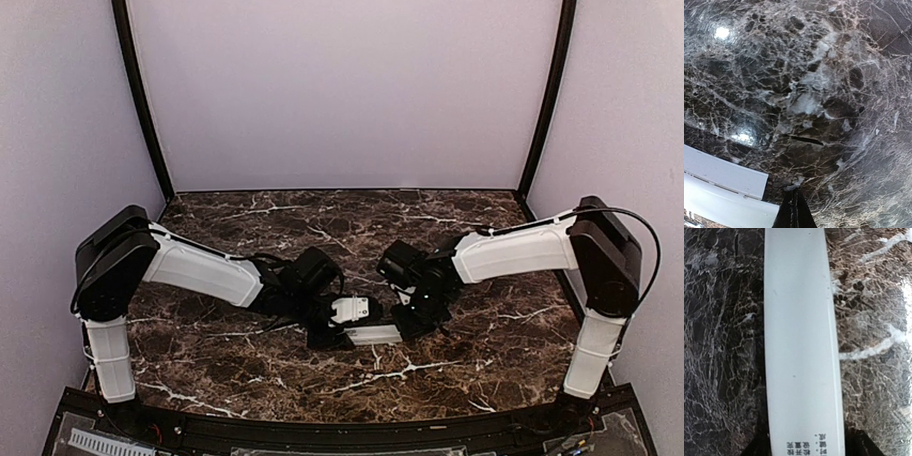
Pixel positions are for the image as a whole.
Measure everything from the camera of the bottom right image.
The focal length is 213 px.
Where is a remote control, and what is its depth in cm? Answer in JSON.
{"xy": [798, 334], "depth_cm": 8.1}
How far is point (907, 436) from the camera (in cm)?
9.2
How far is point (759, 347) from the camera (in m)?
0.110
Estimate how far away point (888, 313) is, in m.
0.106
